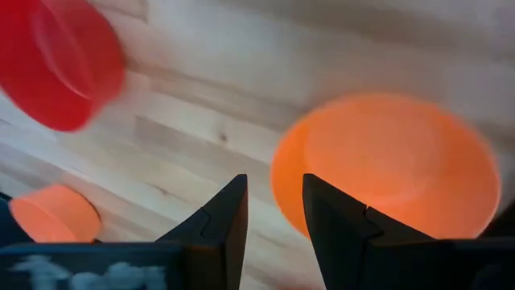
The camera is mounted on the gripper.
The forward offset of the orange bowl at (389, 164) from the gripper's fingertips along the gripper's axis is 0.07 meters.
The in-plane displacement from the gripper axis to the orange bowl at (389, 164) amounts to 0.08 meters to the right and 0.02 meters down.
